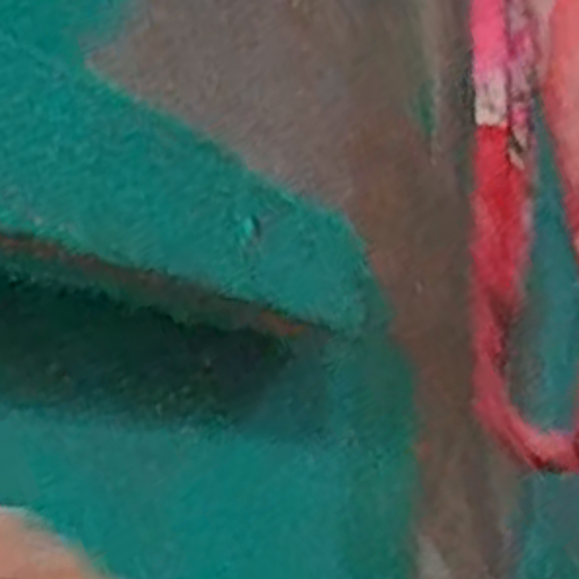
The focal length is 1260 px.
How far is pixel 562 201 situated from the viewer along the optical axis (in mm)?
524

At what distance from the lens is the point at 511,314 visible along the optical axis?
0.53 m

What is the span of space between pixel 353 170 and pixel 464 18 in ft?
0.37

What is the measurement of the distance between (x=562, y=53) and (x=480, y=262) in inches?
3.68

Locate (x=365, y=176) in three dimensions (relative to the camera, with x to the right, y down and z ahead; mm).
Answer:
(28, -42, 469)

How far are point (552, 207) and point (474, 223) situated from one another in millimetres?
39

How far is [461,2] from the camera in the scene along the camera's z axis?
0.53 metres

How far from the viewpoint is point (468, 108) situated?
524mm

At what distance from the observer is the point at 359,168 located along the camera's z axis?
46.9 centimetres

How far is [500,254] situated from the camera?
1.720 feet

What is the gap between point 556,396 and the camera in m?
0.52

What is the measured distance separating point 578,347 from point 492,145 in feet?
0.30

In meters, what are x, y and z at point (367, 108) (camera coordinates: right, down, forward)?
(0.029, -0.068, 0.474)

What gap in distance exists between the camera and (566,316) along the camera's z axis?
523 mm

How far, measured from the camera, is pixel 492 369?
513 mm

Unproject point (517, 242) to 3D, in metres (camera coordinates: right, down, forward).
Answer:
(0.097, -0.020, 0.531)

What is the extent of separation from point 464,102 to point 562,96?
0.04 m

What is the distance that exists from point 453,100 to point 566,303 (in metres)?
0.10
